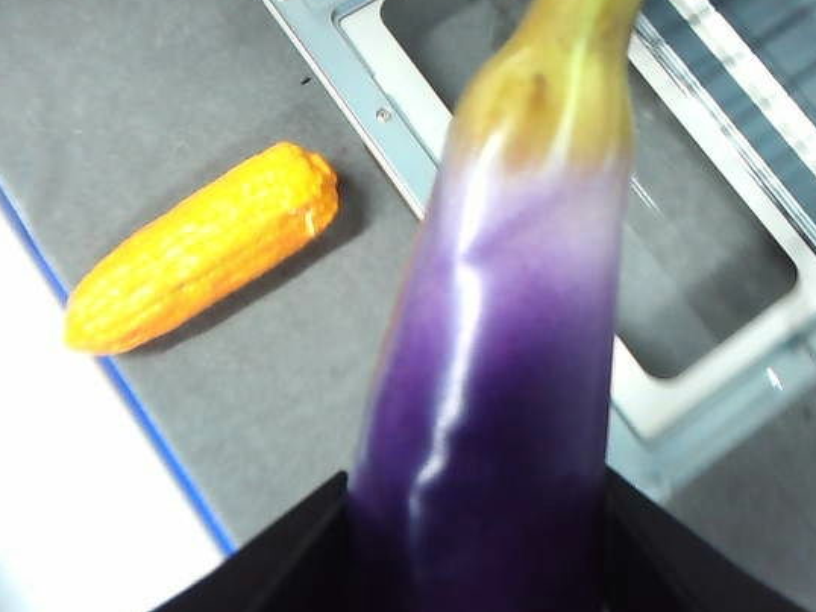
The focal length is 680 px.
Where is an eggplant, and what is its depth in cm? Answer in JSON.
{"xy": [477, 503], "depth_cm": 9.7}
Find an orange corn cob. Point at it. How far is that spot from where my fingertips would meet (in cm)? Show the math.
Where the fingertips would meet: at (475, 491), depth ≈ 12.3 cm
Orange corn cob: at (251, 219), depth ≈ 29.4 cm
Ahead = object depth - fingertip depth = 29.4 - 12.3 = 17.1 cm
Right of the fingertips ≈ -9.5 cm
Down from the fingertips ≈ -7.6 cm
Total distance = √(ahead² + right² + down²) = √(17.1² + (-9.5)² + (-7.6)²) = 21.0 cm
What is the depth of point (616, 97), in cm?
11.2
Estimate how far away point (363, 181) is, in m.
0.344
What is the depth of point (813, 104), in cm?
31.8
